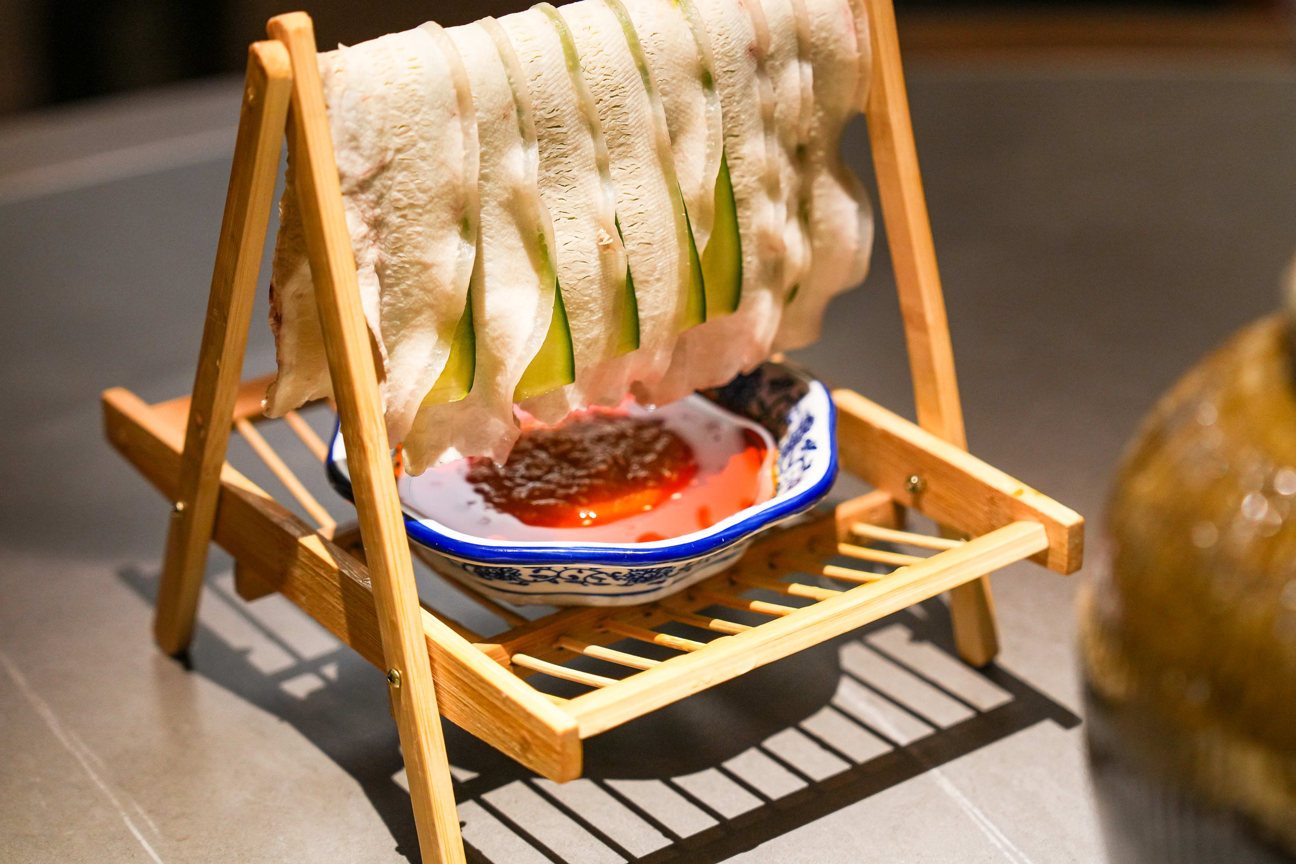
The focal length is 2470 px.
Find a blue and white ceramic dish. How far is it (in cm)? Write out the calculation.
Pixel: (644, 561)
Edge pixels: (437, 569), (834, 449)
Apparent size = √((834 - 437)² + (569 - 449)²) = 415 px
True size ≈ 11.7 cm
Distance from the camera = focal length × true size / apparent size = 2470 × 11.7 / 415 = 69.6 cm
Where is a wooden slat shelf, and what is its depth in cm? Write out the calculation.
Pixel: (601, 630)
Edge pixels: (155, 486), (1075, 558)
Apparent size = √((1075 - 155)² + (558 - 486)²) = 923 px
True size ≈ 26.6 cm
Distance from the camera = focal length × true size / apparent size = 2470 × 26.6 / 923 = 71.2 cm
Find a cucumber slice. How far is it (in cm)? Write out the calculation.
Pixel: (723, 251)
Edge pixels: (722, 315), (726, 155)
Apparent size = √((726 - 722)² + (315 - 155)²) = 160 px
True size ≈ 4.7 cm
Distance from the camera = focal length × true size / apparent size = 2470 × 4.7 / 160 = 72.6 cm
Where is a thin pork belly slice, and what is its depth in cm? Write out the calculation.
Pixel: (499, 261)
Edge pixels: (482, 455), (503, 32)
Apparent size = √((503 - 482)² + (455 - 32)²) = 424 px
True size ≈ 11.7 cm
Distance from the camera = focal length × true size / apparent size = 2470 × 11.7 / 424 = 68.2 cm
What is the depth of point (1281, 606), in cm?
48.9
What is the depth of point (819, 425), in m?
0.753
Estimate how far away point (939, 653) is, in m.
0.809
